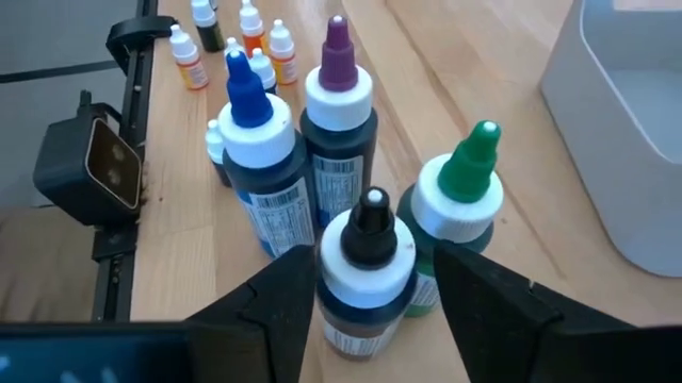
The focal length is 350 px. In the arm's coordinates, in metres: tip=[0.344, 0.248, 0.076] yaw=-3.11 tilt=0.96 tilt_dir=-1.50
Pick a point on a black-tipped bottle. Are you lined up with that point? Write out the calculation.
Black-tipped bottle: at (372, 282)
Where the gripper would land if it went straight down: (375, 251)
Error right in the image ≈ -0.002 m
Error up in the image ≈ -0.014 m
Image right, in the arm's axes = (cos(yaw), sin(yaw)) = (cos(-3.11), sin(-3.11)) = (-1.000, -0.032)
Image up, in the arm's axes = (-sin(yaw), cos(yaw)) = (0.032, -1.000)
Move = error right × image right + error up × image up = -0.002 × (-1.000, -0.032) + (-0.014) × (0.032, -1.000) = (0.002, 0.014) m
Target = tip + move = (0.344, 0.248) + (0.002, 0.014) = (0.346, 0.262) m
Distance to move = √(0.002² + 0.014²) = 0.014 m
Lined up (within 0.02 m)? 0.014 < 0.02, so yes
